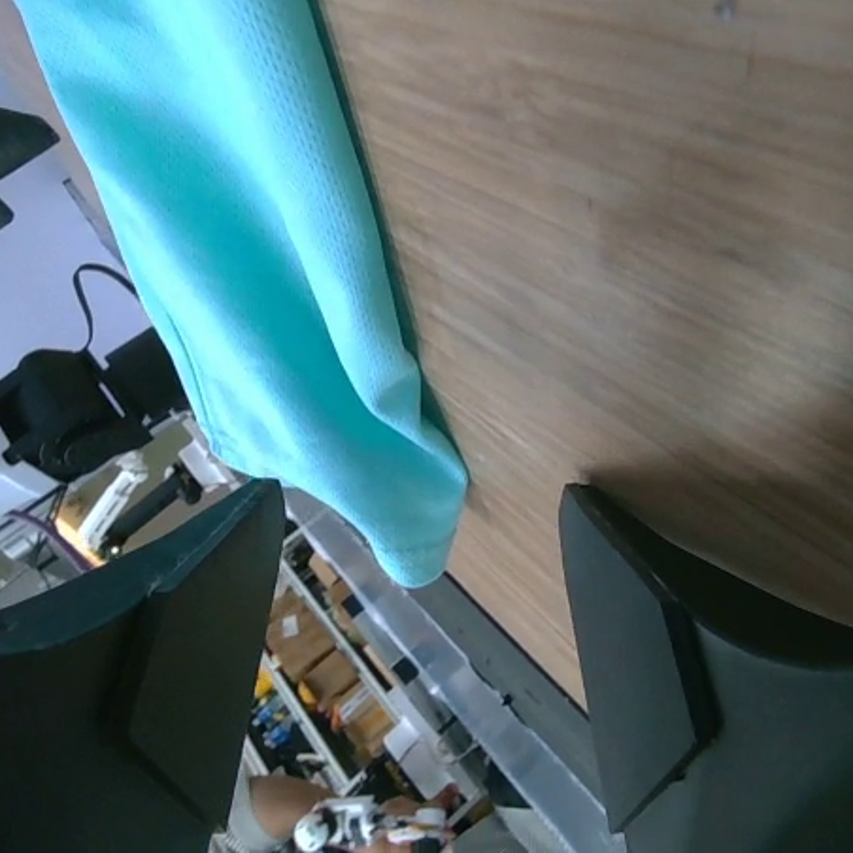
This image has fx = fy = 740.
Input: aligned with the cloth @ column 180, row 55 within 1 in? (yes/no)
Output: No
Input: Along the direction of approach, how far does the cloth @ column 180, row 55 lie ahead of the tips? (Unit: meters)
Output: 0.067 m
